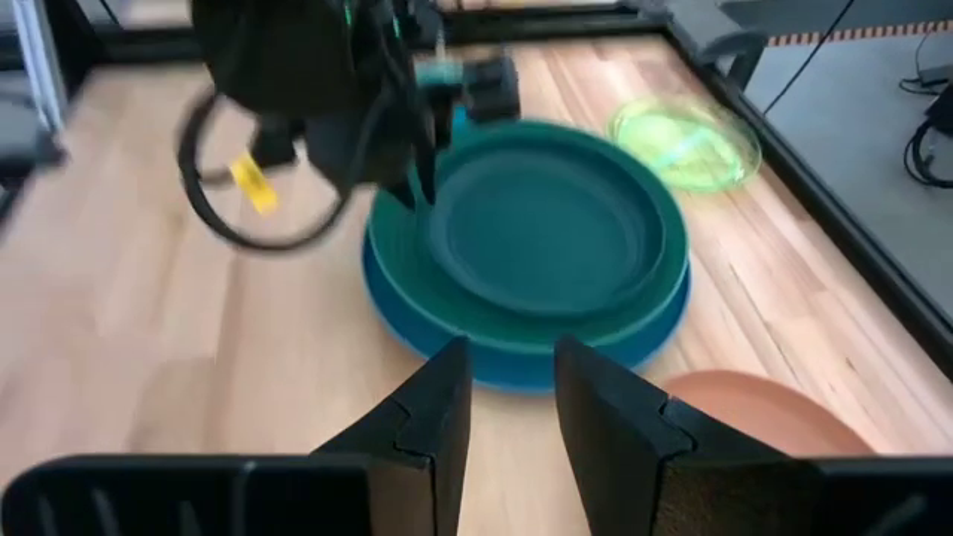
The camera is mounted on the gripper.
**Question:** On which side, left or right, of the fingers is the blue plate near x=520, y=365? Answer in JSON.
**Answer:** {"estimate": "right"}

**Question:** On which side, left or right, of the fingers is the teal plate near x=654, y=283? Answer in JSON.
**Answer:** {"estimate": "right"}

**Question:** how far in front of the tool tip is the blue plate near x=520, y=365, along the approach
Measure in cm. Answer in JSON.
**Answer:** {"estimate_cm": 18.4}

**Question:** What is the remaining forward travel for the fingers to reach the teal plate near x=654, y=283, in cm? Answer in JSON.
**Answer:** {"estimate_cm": 23.0}

